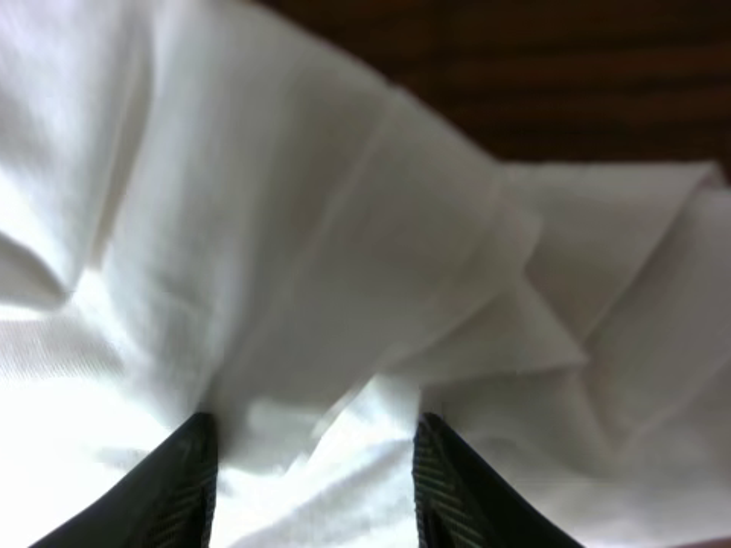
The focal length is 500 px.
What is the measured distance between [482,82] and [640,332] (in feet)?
0.163

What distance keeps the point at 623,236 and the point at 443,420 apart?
0.149ft

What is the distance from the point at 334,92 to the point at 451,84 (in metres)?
0.020

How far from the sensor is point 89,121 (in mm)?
81

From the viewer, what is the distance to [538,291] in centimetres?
8.9

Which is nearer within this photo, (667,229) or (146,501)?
(146,501)

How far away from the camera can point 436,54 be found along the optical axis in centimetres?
8.3

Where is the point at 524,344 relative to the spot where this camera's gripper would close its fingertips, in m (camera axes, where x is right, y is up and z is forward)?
(0.038, 0.022, -0.004)

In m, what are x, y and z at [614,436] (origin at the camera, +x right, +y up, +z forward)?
(0.044, -0.029, 0.093)

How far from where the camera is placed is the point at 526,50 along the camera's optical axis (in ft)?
0.265

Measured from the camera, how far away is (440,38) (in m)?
0.083

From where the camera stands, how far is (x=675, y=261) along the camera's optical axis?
8.4cm

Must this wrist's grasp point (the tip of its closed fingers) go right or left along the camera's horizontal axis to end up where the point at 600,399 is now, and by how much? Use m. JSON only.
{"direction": "right", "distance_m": 0.051}

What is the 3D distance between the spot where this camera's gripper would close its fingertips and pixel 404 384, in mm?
22

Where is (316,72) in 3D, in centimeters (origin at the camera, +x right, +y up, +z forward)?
(-0.8, 3.3, 8.0)

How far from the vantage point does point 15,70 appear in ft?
0.253

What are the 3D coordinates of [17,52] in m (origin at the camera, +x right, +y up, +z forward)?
(-0.058, 0.037, 0.076)

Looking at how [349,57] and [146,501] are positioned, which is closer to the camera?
[146,501]

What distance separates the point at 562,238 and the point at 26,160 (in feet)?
0.310

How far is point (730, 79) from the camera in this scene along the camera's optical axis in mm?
77

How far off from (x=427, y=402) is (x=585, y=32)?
68 millimetres

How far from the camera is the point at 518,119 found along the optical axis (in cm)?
8.3

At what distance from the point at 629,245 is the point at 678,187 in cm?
1.1
